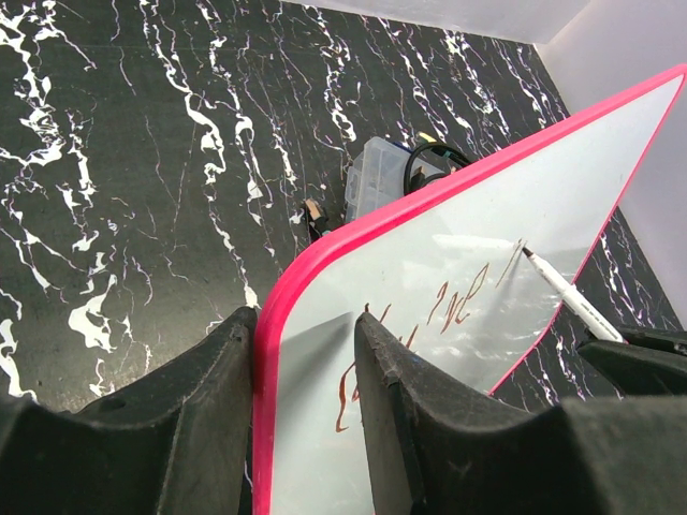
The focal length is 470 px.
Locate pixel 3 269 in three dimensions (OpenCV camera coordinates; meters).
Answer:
(-0.233, 0.008, 0.299)

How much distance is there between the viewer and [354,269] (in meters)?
0.137

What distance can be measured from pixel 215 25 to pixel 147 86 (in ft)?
0.410

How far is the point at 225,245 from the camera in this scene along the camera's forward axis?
1.308ft

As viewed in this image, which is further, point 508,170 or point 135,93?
point 135,93

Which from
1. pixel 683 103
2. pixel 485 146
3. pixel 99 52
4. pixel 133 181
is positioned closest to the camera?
pixel 133 181

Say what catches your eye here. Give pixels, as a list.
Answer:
- clear plastic box [375, 177]

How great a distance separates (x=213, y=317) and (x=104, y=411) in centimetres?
30.9

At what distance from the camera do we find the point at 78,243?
1.091 ft

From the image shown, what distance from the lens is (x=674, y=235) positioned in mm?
809

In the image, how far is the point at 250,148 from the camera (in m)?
0.451

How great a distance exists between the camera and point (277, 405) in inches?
5.60

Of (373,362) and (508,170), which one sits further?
(508,170)

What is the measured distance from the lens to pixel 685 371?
0.254 m

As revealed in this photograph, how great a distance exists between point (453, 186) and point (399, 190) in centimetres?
31.5

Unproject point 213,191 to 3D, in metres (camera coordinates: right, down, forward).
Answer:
(-0.118, -0.059, 0.411)

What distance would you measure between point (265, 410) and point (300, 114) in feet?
1.379

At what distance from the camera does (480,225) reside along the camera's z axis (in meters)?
0.197
